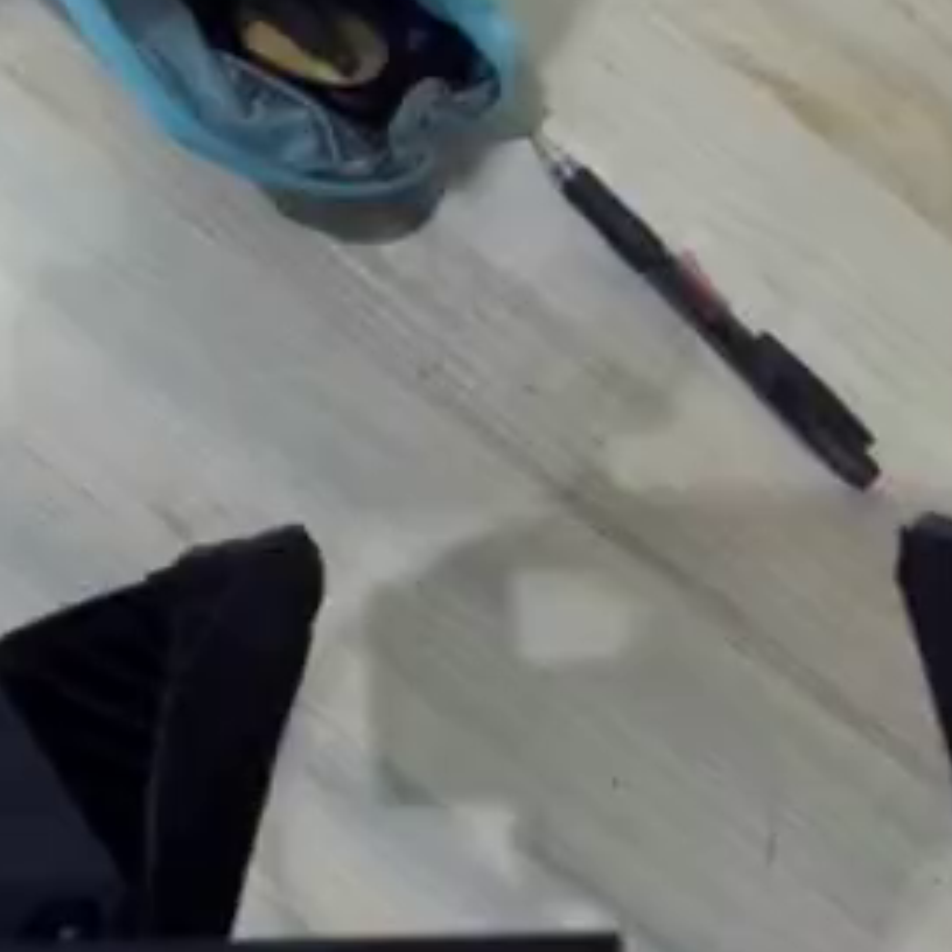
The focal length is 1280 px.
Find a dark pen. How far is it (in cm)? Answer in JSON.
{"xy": [708, 316], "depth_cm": 38.4}
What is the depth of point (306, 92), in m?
0.340
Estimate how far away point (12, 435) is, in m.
0.378
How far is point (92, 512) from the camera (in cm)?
37.8
